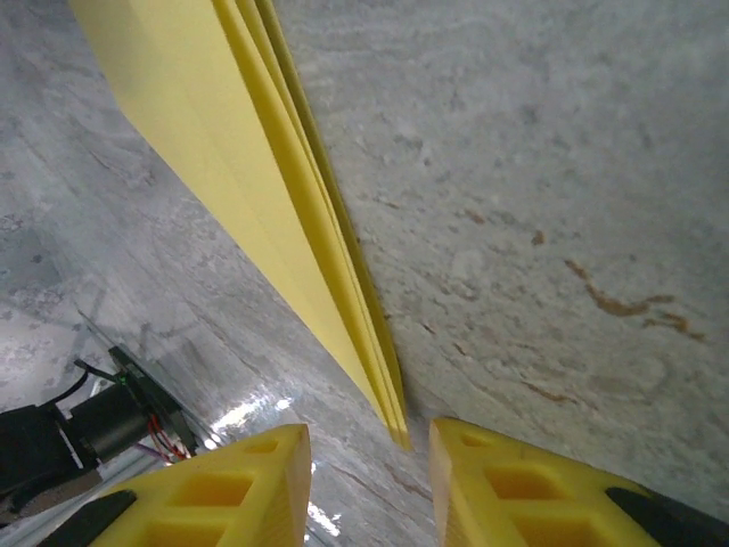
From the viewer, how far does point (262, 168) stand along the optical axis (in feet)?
0.307

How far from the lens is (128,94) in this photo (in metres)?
0.136

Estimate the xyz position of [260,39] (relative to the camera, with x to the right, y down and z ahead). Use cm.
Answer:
(-1.8, -4.0, 7.6)

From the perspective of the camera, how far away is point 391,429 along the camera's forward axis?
10.2 centimetres

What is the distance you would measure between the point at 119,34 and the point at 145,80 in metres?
0.014

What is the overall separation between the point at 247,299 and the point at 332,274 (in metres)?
0.060

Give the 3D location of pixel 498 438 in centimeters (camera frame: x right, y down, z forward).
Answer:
(2.4, 3.0, 8.0)

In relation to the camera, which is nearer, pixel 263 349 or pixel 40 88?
pixel 263 349

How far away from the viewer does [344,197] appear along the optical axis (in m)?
0.083

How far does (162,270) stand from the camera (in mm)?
204

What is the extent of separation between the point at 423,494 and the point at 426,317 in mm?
60

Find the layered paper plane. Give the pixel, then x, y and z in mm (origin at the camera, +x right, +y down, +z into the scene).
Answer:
(262,148), at (-21, -25, 90)

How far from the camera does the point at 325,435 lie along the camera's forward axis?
14.8cm

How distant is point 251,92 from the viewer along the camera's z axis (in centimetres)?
8.2

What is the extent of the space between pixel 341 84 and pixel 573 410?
2.43 inches

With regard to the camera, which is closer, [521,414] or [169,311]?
[521,414]

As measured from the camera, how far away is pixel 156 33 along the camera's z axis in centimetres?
10.2

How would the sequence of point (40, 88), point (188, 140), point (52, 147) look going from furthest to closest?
point (52, 147)
point (40, 88)
point (188, 140)
